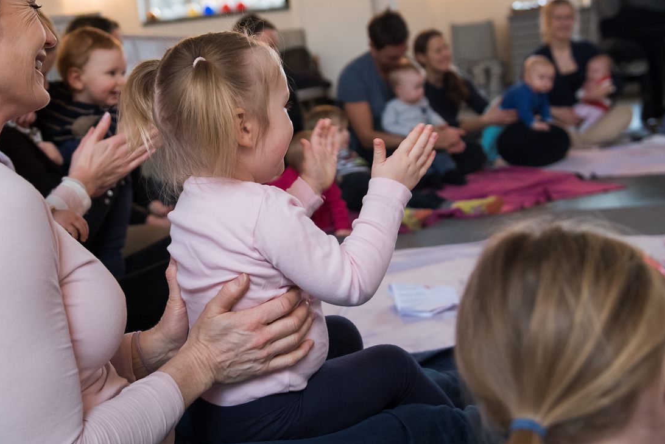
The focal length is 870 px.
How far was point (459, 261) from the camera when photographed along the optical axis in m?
3.22

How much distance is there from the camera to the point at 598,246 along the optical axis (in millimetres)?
881

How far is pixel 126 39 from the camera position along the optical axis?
493 centimetres

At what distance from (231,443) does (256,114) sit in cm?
53

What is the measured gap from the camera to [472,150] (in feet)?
17.4

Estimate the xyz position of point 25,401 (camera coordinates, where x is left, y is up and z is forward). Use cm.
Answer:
(33, -19, 93)

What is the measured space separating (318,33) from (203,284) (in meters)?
5.97

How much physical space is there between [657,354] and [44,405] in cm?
64

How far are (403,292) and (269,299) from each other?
1.42m

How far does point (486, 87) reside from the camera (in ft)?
37.5

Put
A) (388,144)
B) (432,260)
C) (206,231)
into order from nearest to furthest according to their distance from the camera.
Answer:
(206,231) → (432,260) → (388,144)

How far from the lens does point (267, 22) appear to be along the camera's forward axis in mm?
3217

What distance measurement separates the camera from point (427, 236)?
12.7 feet

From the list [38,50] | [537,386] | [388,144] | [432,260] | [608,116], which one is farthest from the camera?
[608,116]

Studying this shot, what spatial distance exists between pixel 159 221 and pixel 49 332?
2413 mm

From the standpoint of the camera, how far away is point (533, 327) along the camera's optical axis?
85 centimetres

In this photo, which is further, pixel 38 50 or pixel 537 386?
pixel 38 50

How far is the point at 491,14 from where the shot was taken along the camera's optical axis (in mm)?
12236

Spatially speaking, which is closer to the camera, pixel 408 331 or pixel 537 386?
pixel 537 386

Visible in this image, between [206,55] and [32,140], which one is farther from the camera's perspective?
[32,140]

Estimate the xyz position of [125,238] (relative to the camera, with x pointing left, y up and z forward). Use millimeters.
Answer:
(656, -52, 2726)

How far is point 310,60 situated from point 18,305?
672cm

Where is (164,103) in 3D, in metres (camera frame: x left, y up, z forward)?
(0.28, 0.20, 1.45)
